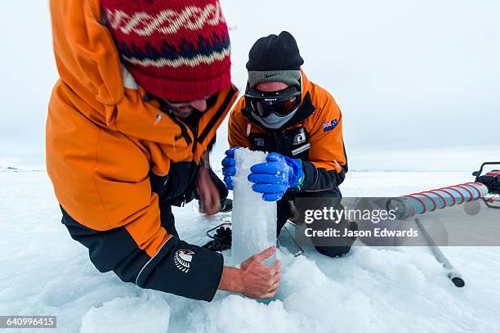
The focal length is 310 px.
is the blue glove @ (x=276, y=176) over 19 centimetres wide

no

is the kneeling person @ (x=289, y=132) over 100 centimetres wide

no

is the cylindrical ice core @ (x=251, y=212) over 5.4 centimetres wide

yes

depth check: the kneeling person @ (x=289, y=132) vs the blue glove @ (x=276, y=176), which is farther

the kneeling person

